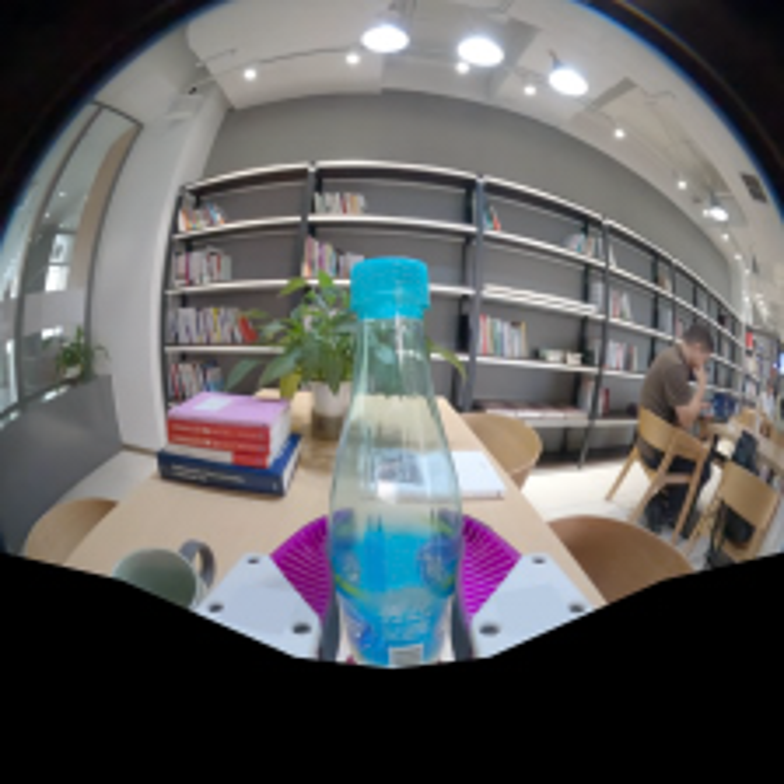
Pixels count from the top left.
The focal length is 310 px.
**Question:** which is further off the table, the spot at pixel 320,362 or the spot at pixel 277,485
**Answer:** The spot at pixel 320,362.

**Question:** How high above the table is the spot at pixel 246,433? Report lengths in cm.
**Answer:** Approx. 10.1 centimeters.

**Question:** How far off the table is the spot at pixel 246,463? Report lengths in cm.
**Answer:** Approx. 5.1 centimeters.

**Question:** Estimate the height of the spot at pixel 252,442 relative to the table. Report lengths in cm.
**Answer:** Approx. 8.7 centimeters.

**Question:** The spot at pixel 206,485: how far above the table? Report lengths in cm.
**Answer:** Approx. 0.0 centimeters.

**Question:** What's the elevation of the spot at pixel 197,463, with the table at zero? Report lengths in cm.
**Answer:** Approx. 4.3 centimeters.

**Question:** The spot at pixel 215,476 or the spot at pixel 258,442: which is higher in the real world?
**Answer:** The spot at pixel 258,442.

